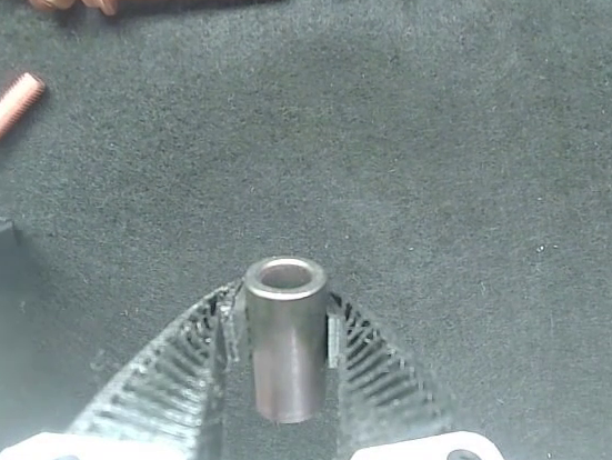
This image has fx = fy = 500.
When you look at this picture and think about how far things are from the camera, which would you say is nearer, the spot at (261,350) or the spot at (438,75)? spot at (261,350)
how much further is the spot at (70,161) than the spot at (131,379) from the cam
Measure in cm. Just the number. 11
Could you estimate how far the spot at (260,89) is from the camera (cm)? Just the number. 20
